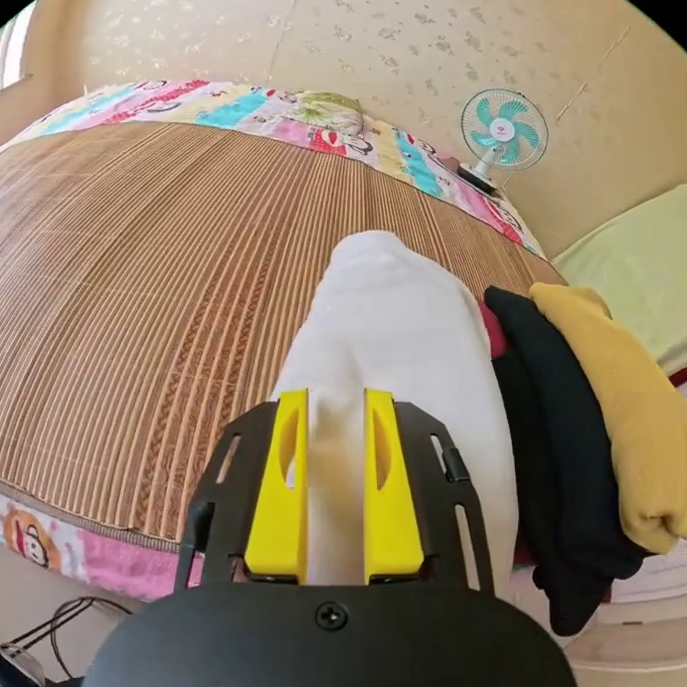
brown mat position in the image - (152,292)
